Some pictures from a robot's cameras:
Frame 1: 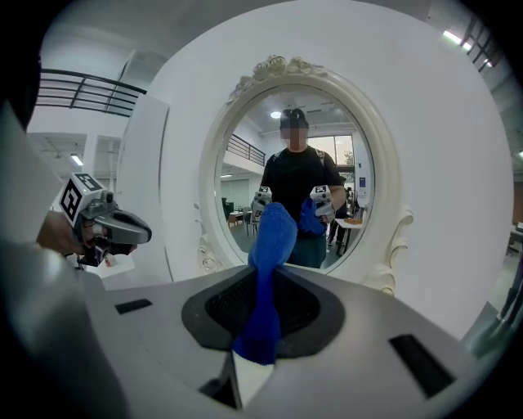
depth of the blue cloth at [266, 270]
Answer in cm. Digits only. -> 9.9
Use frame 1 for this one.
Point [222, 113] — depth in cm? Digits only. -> 33.5
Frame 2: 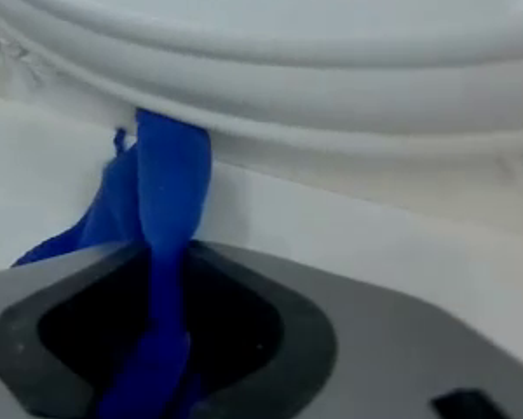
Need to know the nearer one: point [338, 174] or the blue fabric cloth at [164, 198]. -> blue fabric cloth at [164, 198]
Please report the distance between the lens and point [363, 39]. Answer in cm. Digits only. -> 6.6
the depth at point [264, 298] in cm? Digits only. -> 7.9
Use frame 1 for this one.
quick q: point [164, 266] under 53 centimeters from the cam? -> No.
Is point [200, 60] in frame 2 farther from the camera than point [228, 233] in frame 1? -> No.
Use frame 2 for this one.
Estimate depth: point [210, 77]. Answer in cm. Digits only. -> 8.1
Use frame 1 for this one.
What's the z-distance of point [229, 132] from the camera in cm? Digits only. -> 37.7
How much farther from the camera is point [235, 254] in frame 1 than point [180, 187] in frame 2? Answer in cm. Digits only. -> 28.4
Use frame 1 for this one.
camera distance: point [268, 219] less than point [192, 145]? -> Yes.
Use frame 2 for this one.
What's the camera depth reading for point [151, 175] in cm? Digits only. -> 10.3
